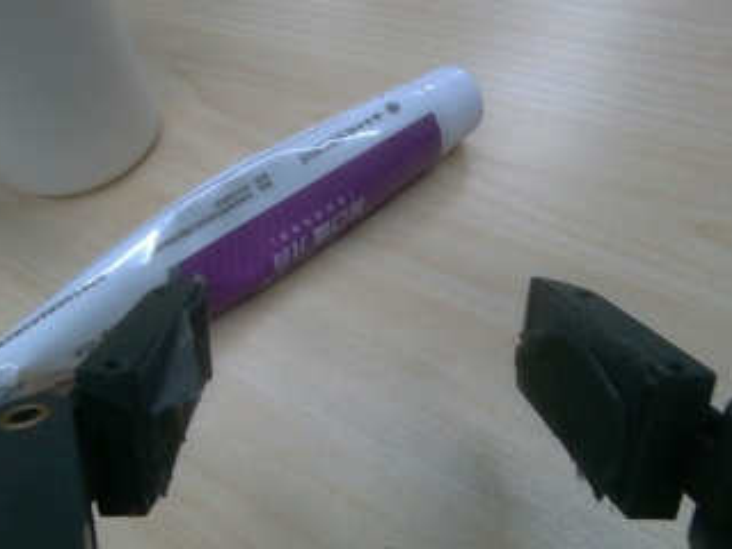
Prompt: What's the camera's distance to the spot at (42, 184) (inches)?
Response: 7.2 in.

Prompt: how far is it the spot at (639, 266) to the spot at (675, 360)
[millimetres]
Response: 104 mm.

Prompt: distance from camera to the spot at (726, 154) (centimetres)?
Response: 18.9 cm.

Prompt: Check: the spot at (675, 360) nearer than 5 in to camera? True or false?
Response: True.

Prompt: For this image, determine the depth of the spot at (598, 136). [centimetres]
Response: 19.8 cm.

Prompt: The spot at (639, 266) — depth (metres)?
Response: 0.163 m.

